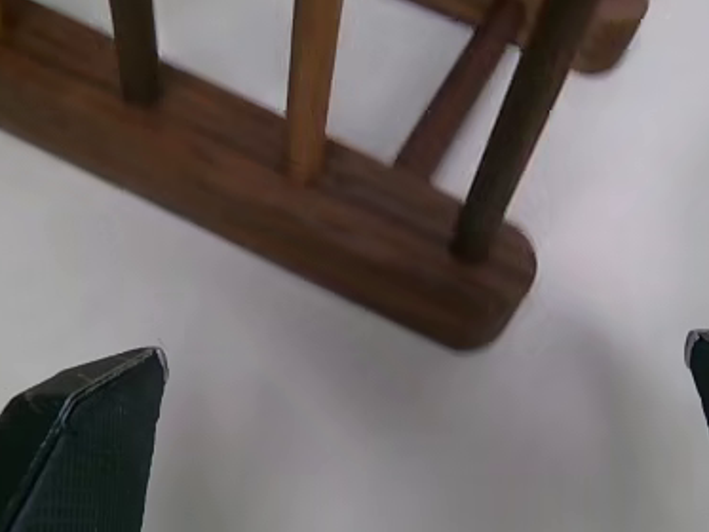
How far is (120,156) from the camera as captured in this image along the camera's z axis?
0.522ft

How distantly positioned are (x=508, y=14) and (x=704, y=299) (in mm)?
91

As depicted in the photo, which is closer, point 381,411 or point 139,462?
point 139,462

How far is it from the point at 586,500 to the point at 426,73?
4.71 inches

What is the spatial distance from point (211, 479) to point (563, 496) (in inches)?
2.44

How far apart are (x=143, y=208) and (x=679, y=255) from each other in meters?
0.119

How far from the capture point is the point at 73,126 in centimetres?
16.1

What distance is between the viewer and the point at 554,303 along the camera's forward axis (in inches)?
6.30

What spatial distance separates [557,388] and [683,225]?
0.057m

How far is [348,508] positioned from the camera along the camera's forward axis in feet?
0.421

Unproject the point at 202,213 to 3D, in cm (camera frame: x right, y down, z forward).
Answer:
(-3.2, -1.1, 15.9)

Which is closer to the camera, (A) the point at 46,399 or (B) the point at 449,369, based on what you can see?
(A) the point at 46,399

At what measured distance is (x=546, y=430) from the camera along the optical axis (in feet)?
0.461

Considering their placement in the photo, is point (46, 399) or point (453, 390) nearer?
point (46, 399)

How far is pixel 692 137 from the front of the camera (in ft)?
0.634

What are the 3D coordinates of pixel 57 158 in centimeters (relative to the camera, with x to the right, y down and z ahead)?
(-6.5, -2.4, 16.8)

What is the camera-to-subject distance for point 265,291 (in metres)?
0.154

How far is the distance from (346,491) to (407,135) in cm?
9.3

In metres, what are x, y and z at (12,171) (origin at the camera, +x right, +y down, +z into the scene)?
(-0.074, -0.020, 0.163)

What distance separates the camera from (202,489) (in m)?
0.126

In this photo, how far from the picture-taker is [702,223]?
177 mm
